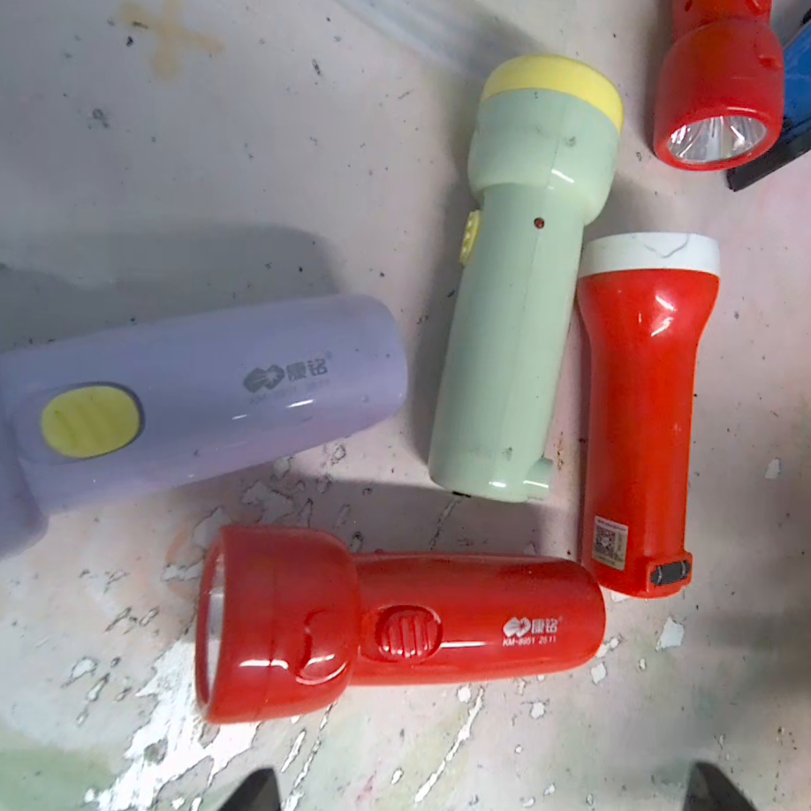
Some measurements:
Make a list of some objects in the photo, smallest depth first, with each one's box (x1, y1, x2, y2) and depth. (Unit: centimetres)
1. red flashlight: [195, 527, 605, 724], 13.7 cm
2. light green flashlight: [428, 56, 623, 502], 17.1 cm
3. red flashlight: [577, 233, 719, 597], 19.5 cm

